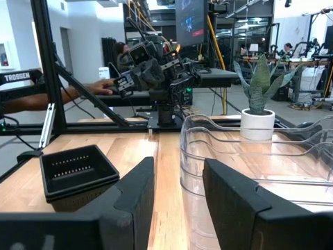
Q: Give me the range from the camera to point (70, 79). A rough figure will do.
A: It's roughly 28 inches from the lens.
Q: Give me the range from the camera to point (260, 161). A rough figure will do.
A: It's roughly 22 inches from the lens.
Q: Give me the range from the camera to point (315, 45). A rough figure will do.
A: It's roughly 154 inches from the lens.
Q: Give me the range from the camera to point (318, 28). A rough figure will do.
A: It's roughly 159 inches from the lens.
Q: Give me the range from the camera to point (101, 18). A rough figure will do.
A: It's roughly 174 inches from the lens.
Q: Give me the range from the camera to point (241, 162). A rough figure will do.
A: It's roughly 22 inches from the lens.
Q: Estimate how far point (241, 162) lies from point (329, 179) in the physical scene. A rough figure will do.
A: Approximately 7 inches.
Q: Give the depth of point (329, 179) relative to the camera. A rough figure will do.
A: Approximately 19 inches.
